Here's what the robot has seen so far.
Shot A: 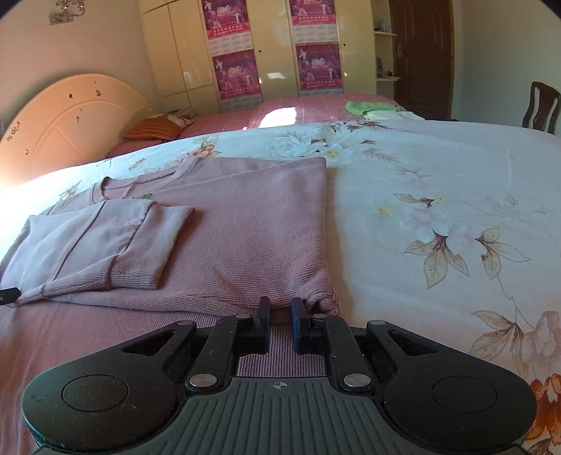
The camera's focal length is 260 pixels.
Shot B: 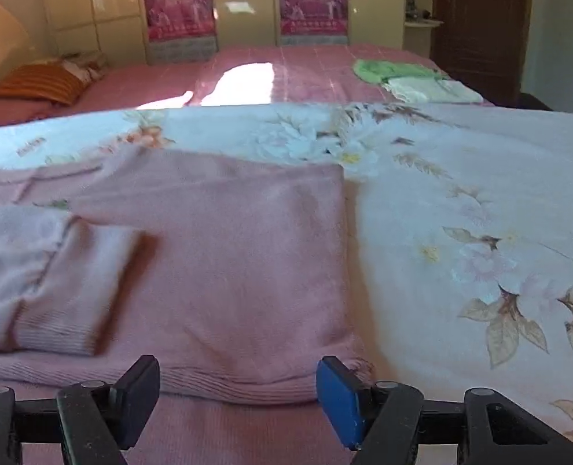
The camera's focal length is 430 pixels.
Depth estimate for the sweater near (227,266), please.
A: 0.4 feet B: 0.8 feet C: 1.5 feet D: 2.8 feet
B: 0.8 feet

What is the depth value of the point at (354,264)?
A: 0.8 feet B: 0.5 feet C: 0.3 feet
A: 0.8 feet

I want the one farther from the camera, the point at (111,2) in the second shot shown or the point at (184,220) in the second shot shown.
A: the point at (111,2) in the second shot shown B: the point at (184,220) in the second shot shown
A: the point at (111,2) in the second shot shown

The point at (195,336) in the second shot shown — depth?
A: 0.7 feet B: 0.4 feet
A: 0.7 feet

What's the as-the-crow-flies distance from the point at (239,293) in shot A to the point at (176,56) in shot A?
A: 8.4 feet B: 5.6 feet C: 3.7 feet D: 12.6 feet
A: 8.4 feet

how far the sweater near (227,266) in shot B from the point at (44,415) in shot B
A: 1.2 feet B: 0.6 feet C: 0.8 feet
B: 0.6 feet

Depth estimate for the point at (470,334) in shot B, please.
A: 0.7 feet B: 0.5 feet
A: 0.7 feet

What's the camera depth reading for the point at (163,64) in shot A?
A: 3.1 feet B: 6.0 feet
B: 6.0 feet

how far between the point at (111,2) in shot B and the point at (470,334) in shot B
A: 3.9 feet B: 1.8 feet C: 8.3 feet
C: 8.3 feet

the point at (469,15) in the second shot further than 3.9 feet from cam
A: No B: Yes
B: Yes

